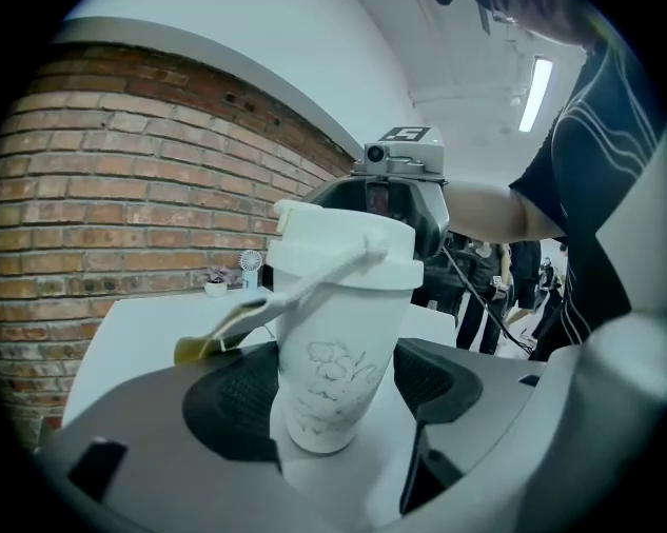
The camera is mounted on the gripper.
Point 324,153 sits 65 centimetres from the camera.
Seen from the camera, the white bottle near 336,366 lies at a depth of 7 centimetres.
The distance between the lens and point 235,296 is 41 centimetres.
Looking through the camera, point 327,320 is about 6 centimetres away.
